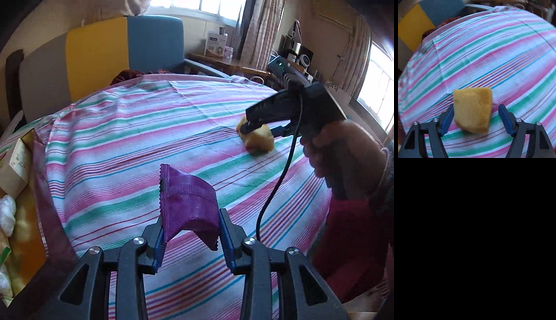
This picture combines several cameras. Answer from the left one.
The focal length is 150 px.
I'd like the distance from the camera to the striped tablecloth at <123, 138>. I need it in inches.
The depth is 9 in.

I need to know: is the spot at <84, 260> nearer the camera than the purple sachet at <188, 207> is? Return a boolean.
true

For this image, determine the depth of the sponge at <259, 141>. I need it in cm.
It's roughly 24 cm from the lens.

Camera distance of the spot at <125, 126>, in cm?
Its depth is about 25 cm.

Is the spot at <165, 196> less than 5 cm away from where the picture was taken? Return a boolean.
false

